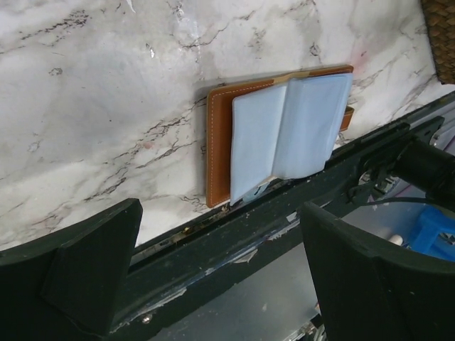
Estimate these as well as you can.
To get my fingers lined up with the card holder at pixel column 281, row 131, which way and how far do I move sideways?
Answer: Around 0.052 metres to the right.
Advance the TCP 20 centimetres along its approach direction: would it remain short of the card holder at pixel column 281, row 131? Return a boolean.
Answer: False
